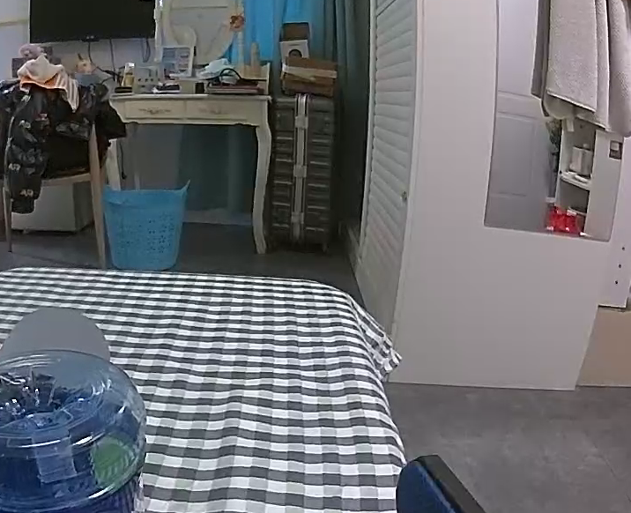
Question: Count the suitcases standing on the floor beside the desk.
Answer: There is one suitcase beside the desk.

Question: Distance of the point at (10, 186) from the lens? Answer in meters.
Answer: Around 1.59 m.

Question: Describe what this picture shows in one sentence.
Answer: A room with a black-and-white checked cloth over a large flat surface in front, a clear bluish plastic container on it, and a cream desk, a blue basket, a dark suitcase and a white partition with a mirror behind.

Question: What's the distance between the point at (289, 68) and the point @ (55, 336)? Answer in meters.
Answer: Straight line: 2.21 m.

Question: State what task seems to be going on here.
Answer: No clear task can be made out, though the camera is looking over a checked cloth with a clear bluish plastic container close by.

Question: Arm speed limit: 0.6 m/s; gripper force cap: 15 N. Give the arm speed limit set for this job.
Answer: The arm speed limit is 0.6 m/s.

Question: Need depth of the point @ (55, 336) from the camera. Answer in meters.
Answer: The depth is 0.28 m.

